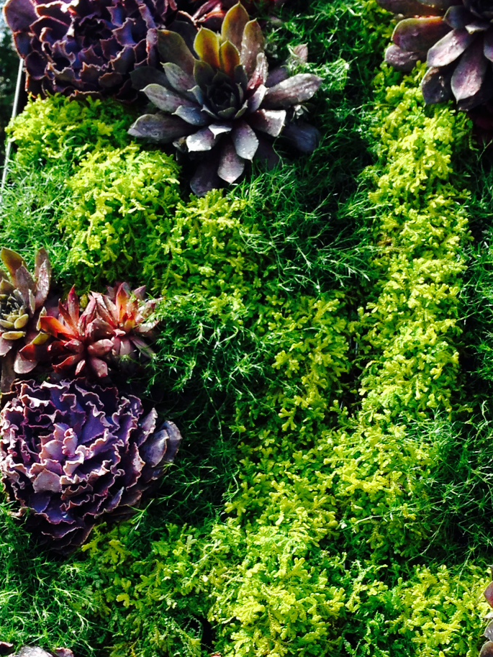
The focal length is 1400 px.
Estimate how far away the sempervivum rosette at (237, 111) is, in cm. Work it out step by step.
Edge pixels: (173, 29), (305, 152)
Real size ≈ 14.7 cm
Apparent size = √((305 - 173)² + (152 - 29)²) = 180 px
Distance = focal length × real size / apparent size = 1400 × 14.7 / 180 = 114.3 cm
